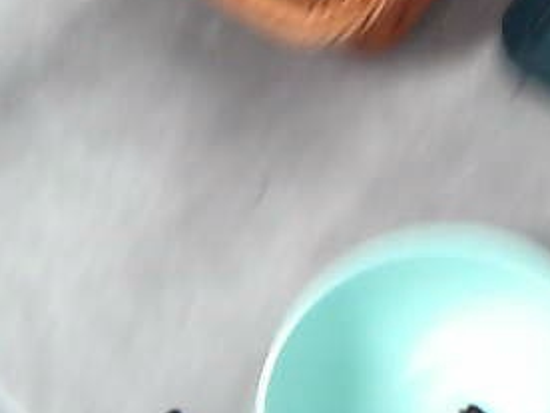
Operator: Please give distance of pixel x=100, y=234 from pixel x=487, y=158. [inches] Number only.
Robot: 7.3
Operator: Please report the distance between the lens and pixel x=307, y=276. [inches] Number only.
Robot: 14.8
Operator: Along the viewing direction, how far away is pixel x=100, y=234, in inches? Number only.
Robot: 17.0
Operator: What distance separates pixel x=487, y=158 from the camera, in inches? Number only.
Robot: 14.4
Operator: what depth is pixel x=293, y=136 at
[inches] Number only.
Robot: 16.2
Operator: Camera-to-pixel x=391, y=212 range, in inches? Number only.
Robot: 14.7
